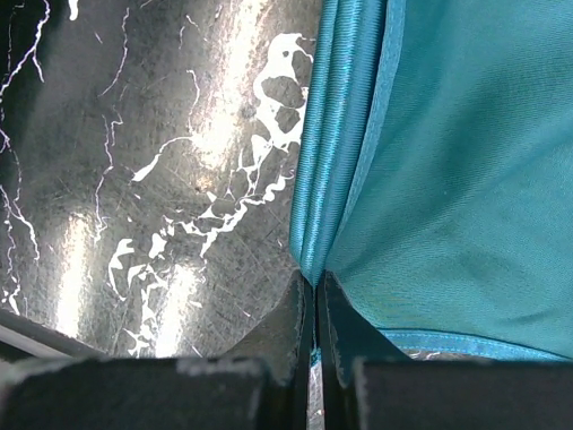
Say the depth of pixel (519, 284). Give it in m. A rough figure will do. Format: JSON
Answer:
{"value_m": 0.17}
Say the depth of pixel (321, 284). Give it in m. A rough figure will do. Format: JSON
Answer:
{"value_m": 0.13}
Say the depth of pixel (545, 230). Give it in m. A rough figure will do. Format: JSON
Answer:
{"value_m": 0.16}
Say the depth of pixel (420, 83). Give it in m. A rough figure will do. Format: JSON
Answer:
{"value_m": 0.15}
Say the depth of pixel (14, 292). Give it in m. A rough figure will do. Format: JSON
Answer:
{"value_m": 0.26}
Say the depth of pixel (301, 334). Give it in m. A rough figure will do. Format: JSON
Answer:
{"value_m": 0.09}
